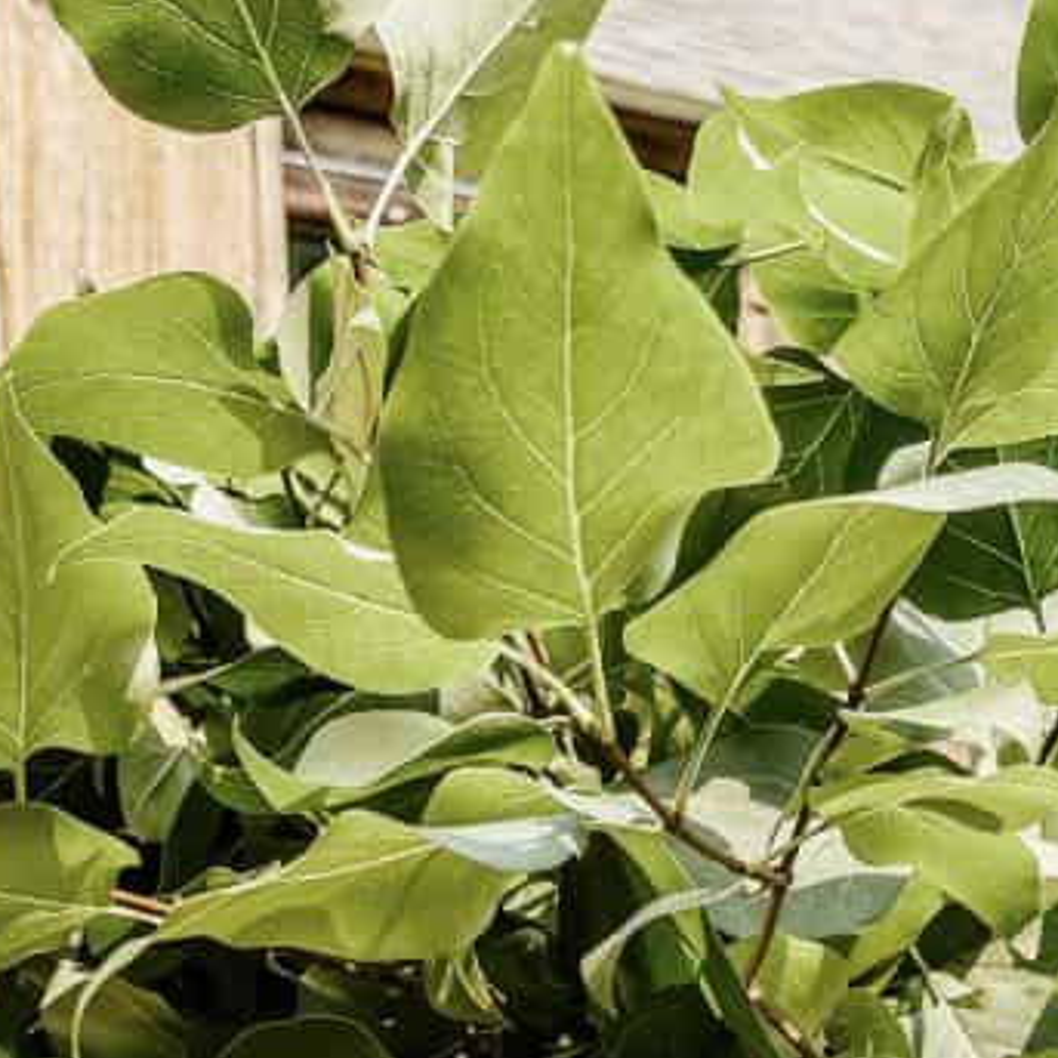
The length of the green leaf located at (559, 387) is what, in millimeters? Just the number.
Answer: 98
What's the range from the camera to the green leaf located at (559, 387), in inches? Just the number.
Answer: 26.1
